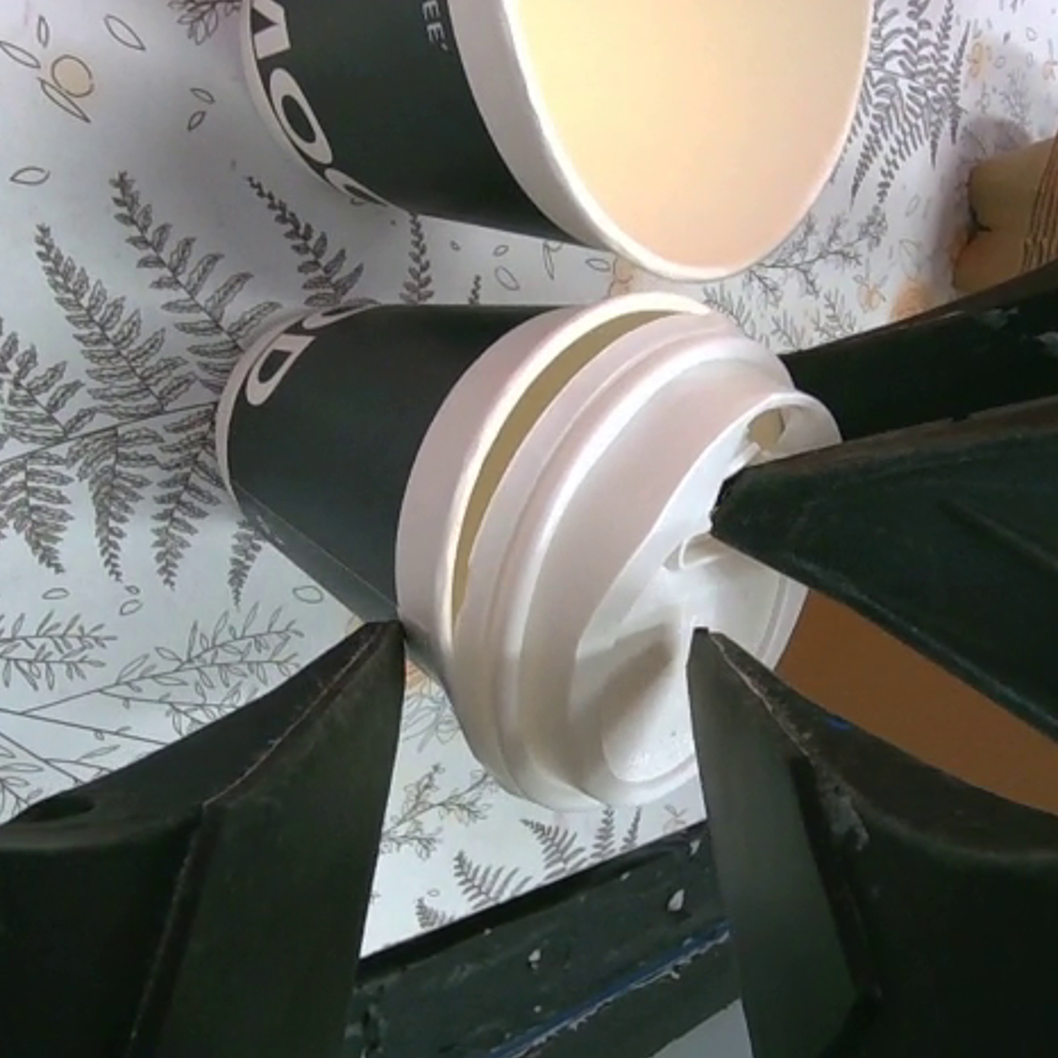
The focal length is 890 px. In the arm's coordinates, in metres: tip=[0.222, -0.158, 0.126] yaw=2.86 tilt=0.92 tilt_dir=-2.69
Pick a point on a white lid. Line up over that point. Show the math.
White lid: pixel (595, 575)
Where the gripper would land: (546, 647)
Error right in the picture ≈ -0.005 m, ignoring height (the point only appears right of the landing spot because of the viewpoint)
Error up in the picture ≈ 0.018 m
Picture right, in the arm's axes = (cos(yaw), sin(yaw)) = (cos(2.86), sin(2.86)) = (-0.961, 0.278)
Picture up, in the arm's axes = (-sin(yaw), cos(yaw)) = (-0.278, -0.961)
Move = error right * picture right + error up * picture up = -0.005 * (-0.961, 0.278) + 0.018 * (-0.278, -0.961) = (0.000, -0.019) m
New position = tip + move = (0.222, -0.158) + (0.000, -0.019) = (0.222, -0.177) m
Distance to move = sqrt(0.000^2 + (-0.019)^2) = 0.019 m
Lined up before the move (within 0.02 m)? 0.019 < 0.02, so yes
